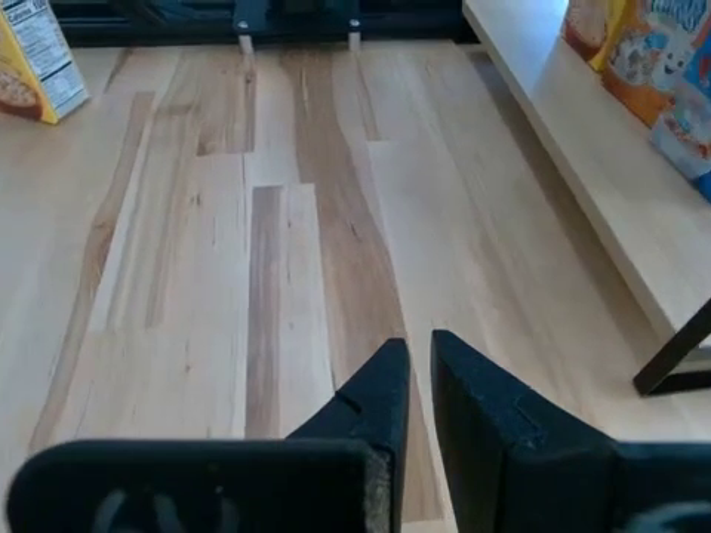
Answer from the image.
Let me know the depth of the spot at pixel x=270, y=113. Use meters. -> 0.410 meters.
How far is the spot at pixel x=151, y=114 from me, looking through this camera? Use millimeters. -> 404 millimeters.
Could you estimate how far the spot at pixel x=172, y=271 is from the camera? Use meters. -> 0.297 meters.
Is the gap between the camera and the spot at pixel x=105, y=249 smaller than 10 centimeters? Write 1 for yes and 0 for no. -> 0
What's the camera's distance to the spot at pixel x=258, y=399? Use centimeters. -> 24.5 centimeters.
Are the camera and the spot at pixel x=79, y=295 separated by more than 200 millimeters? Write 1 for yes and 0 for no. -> 1
